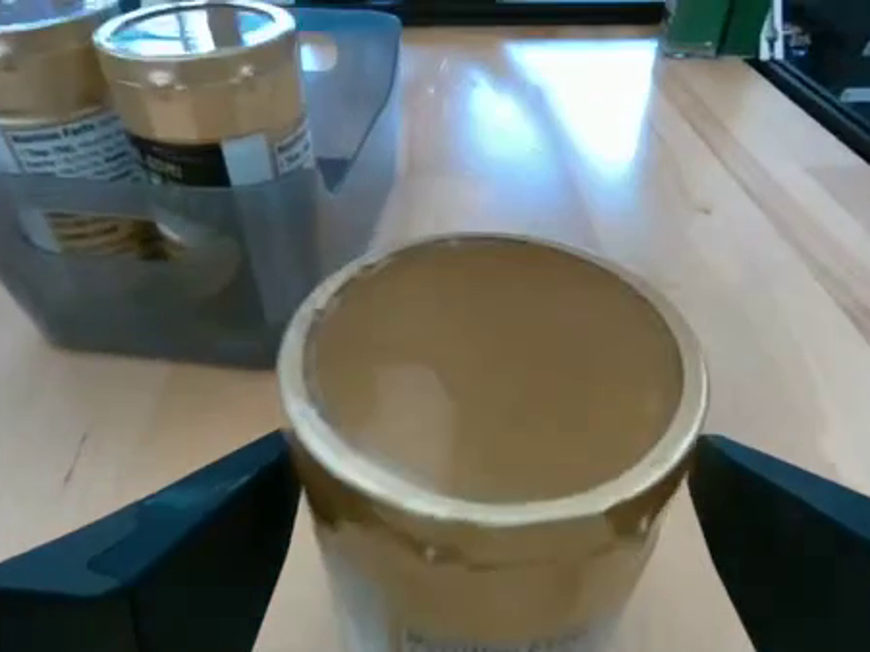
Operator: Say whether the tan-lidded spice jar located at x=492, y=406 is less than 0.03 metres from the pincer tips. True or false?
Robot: True
